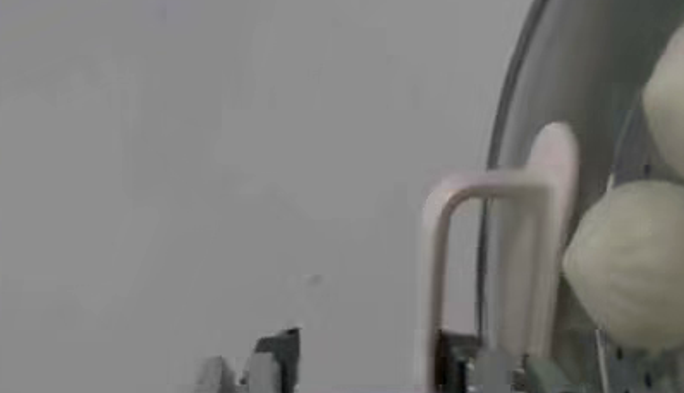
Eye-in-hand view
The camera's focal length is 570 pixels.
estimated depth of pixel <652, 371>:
28.2 centimetres
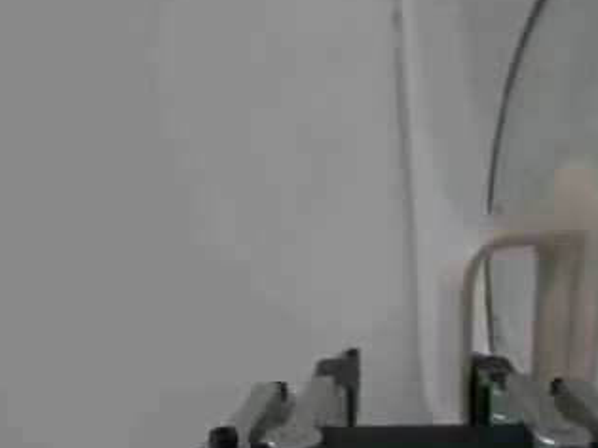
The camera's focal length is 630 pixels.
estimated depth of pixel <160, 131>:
55.3 centimetres
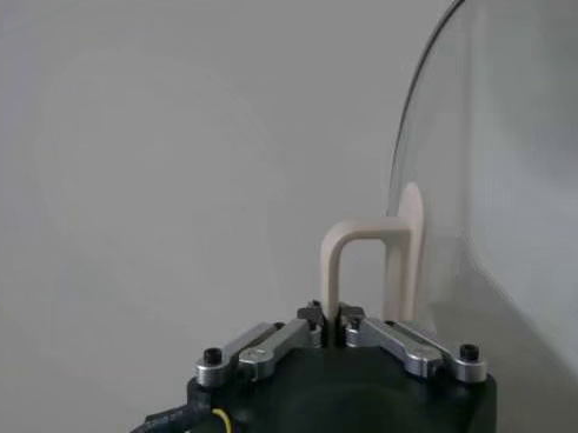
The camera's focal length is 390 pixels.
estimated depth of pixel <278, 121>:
57.5 centimetres
